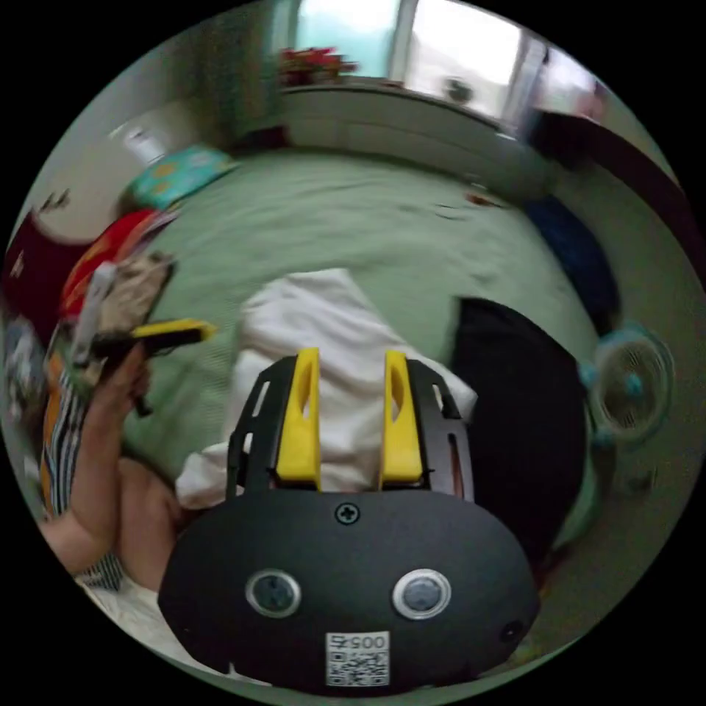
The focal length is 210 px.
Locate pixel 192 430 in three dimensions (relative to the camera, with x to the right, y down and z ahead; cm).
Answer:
(-27.8, 12.3, 27.3)

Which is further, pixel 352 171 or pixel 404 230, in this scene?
pixel 352 171

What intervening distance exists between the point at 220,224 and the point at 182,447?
610 millimetres

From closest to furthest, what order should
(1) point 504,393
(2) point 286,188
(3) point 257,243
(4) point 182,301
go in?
(1) point 504,393 → (4) point 182,301 → (3) point 257,243 → (2) point 286,188

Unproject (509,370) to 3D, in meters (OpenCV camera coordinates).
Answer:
(0.200, 0.016, 0.225)

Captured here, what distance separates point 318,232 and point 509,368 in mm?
505

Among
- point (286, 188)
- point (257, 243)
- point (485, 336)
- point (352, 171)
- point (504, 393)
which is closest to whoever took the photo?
point (504, 393)

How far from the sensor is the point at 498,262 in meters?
0.499

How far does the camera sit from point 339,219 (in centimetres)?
50.1

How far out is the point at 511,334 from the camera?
0.247 m

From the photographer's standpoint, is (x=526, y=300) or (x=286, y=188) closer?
(x=526, y=300)

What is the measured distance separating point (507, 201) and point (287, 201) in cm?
124.5

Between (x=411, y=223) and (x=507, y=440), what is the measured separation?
60.7 cm

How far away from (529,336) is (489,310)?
0.075 metres

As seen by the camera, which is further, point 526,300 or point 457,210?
point 457,210

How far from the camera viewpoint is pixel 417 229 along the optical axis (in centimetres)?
51.8

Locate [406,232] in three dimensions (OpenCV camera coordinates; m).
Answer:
(0.141, -0.347, 0.502)

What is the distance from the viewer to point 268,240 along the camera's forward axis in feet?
1.451

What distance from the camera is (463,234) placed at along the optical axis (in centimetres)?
54.3

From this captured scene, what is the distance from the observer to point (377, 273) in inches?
16.43

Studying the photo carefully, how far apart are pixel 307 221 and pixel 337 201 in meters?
0.168

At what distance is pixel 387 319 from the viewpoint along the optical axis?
371 mm

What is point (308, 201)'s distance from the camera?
1.767ft
